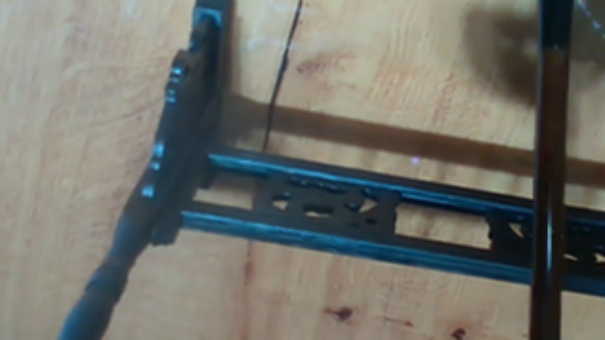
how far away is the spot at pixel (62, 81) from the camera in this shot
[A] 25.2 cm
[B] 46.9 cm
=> [B] 46.9 cm
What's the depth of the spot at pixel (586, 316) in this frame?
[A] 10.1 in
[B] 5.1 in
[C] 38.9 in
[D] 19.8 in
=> [D] 19.8 in
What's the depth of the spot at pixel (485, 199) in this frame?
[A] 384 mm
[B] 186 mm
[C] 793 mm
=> [A] 384 mm
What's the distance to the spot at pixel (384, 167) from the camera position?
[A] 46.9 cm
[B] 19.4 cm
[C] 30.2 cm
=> [A] 46.9 cm
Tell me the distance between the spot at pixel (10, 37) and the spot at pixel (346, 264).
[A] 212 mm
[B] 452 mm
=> [A] 212 mm
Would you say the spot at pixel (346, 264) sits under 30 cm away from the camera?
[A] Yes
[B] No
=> [B] No
